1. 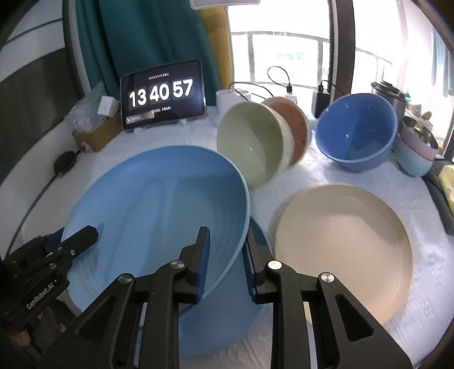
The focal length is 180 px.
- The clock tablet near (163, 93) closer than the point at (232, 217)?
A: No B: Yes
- A
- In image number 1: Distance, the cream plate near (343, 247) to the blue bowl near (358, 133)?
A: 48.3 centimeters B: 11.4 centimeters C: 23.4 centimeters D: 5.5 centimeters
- C
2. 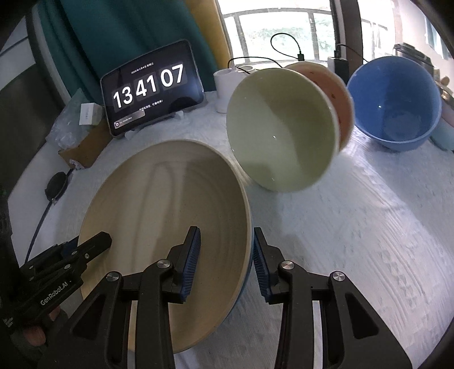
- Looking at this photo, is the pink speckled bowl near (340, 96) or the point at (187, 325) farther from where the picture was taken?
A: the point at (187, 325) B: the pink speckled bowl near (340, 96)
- B
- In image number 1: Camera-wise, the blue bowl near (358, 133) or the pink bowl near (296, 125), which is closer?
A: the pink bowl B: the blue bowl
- A
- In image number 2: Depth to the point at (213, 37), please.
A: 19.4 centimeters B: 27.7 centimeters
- B
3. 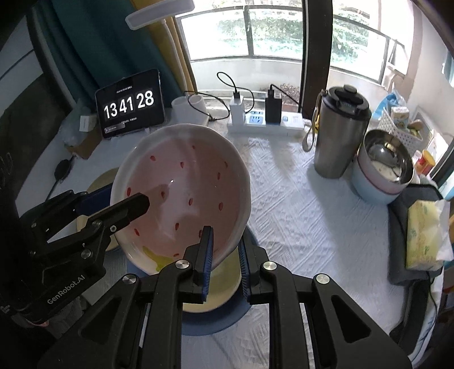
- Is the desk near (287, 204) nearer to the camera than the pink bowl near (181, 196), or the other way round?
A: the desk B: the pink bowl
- B
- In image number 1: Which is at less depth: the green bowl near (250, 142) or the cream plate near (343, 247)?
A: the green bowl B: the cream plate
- B
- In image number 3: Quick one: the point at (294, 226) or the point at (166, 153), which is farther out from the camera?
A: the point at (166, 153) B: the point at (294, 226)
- B
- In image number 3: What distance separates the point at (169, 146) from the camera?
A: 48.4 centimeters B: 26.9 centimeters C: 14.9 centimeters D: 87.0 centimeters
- C
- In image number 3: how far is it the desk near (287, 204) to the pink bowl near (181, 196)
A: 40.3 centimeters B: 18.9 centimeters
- B
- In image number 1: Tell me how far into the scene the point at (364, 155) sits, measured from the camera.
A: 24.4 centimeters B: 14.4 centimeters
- A
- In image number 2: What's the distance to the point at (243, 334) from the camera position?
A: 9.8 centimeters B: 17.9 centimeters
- A
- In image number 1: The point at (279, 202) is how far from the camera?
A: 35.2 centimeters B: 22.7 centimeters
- B
